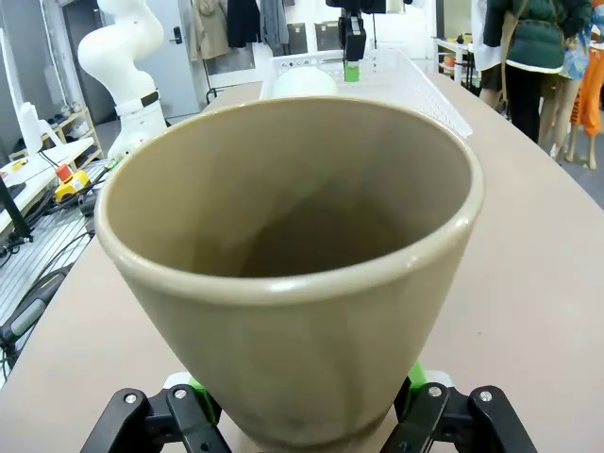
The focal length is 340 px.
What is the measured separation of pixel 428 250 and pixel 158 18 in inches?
157.48

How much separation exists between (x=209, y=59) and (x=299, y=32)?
1081 millimetres

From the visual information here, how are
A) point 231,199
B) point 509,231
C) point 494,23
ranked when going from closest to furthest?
point 231,199 → point 509,231 → point 494,23

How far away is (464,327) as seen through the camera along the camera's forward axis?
0.213 metres

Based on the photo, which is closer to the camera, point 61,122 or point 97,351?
point 97,351

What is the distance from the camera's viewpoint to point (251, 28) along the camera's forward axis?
10.383ft

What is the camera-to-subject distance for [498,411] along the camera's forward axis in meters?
0.079

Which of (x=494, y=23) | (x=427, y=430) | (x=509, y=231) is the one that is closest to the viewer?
(x=427, y=430)

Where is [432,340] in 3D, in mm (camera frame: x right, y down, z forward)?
(85, 67, 210)

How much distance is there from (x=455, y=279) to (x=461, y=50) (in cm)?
266.0

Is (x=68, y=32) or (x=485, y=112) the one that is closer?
(x=485, y=112)

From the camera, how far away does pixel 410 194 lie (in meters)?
0.102

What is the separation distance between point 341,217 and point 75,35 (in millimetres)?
5121

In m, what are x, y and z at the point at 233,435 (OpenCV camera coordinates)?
(-0.041, 0.114, 0.173)

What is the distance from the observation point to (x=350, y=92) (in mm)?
520

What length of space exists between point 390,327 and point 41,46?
12.146 feet

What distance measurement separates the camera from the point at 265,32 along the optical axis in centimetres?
314.3

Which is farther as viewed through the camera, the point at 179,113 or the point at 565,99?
the point at 179,113

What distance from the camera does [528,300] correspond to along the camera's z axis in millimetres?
219

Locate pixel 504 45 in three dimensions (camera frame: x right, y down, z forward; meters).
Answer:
(1.010, -0.970, 1.324)

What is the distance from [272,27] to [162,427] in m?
3.755

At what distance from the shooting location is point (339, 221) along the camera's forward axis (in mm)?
127

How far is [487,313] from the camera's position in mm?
218
